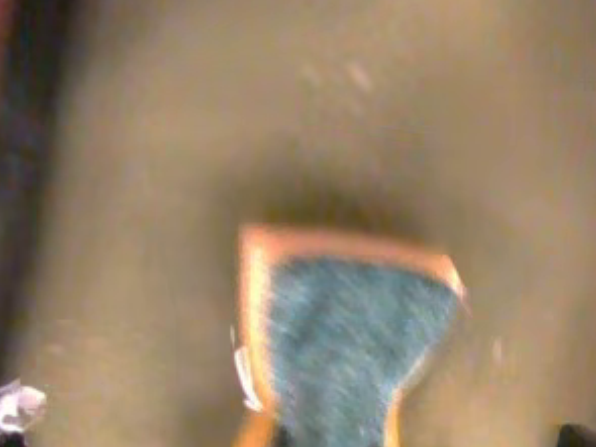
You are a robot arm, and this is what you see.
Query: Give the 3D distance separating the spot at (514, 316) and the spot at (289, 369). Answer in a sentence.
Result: I'd say 71 millimeters.
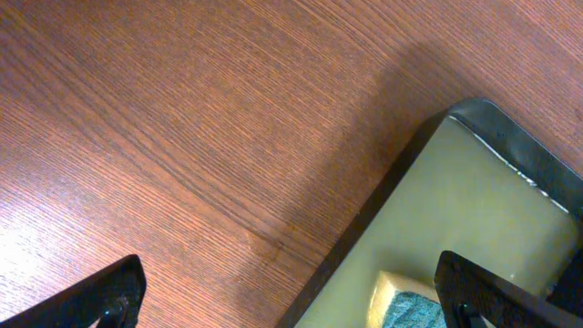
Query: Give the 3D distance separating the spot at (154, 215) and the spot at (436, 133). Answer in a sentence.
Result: I'd say 226 millimeters.
